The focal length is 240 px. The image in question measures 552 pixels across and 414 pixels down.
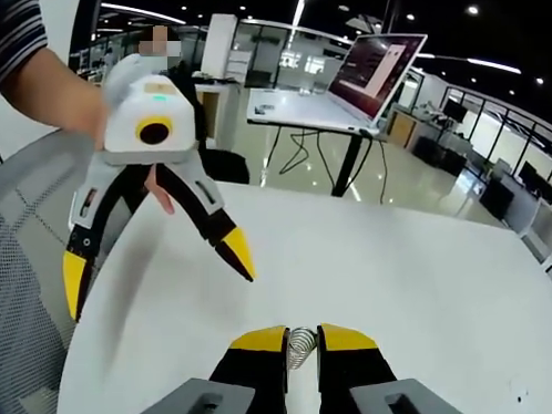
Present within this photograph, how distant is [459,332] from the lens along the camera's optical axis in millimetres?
225

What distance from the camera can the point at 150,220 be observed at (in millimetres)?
328

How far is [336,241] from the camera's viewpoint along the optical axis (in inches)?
14.15

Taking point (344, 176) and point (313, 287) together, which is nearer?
point (313, 287)

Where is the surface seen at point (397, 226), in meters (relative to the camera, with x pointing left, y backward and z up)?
(-0.246, -0.432, -0.036)

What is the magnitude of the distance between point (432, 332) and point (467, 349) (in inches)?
2.84

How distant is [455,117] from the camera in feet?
11.385

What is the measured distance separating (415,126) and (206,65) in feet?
15.060

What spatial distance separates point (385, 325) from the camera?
237 millimetres

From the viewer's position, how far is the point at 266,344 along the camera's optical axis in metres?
0.085

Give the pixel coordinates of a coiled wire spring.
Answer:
(303, 343)

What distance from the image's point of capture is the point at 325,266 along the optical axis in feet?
1.021

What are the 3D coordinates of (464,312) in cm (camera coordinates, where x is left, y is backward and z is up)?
(-30.1, -25.6, -16.5)

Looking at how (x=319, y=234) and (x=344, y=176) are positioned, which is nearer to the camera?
(x=319, y=234)

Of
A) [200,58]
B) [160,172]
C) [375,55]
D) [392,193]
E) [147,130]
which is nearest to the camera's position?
[147,130]

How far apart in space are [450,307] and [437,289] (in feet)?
0.130

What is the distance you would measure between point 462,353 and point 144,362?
387mm

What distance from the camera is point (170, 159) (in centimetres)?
18.4
